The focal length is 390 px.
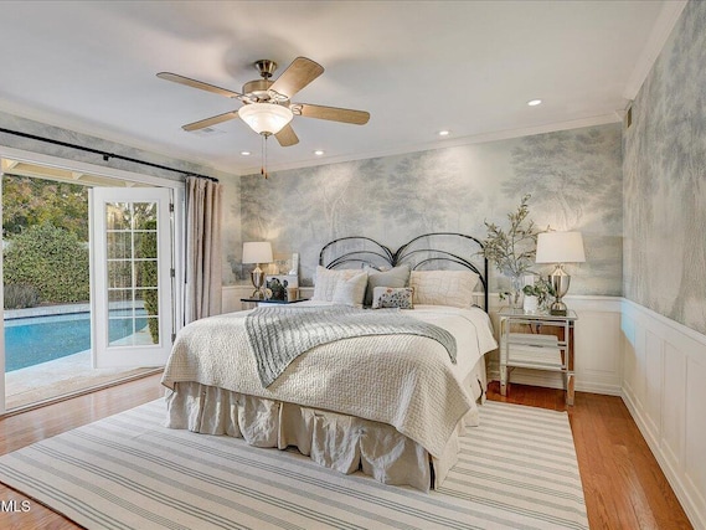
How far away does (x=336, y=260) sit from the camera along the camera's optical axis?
16.1ft

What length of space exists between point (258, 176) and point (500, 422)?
13.9 ft

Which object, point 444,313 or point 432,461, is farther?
point 444,313

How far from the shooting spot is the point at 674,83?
2177mm

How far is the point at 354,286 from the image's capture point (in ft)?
12.9

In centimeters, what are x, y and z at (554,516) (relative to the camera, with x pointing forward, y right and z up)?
(187, 94, -118)

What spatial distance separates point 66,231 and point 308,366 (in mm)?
8881

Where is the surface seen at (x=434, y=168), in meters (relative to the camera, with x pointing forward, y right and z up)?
(4.36, 0.90, 1.07)

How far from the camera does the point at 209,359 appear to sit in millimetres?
2685

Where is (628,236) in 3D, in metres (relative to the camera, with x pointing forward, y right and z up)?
(3.41, 2.33, 0.24)

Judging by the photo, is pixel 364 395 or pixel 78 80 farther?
pixel 78 80

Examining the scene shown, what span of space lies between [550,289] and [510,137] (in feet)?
5.15

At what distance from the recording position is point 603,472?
2300mm

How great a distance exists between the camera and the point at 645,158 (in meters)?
2.78

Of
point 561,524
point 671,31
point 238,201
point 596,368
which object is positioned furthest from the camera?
point 238,201

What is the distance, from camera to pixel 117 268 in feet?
14.4

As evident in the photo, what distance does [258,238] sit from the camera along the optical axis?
215 inches

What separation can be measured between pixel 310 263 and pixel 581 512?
12.4 feet

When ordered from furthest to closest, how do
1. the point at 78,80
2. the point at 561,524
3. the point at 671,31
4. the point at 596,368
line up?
the point at 596,368, the point at 78,80, the point at 671,31, the point at 561,524

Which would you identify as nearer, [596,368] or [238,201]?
[596,368]

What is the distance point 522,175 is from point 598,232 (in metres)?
0.87

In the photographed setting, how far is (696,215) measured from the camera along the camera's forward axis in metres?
1.87

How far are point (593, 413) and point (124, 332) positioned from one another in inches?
188
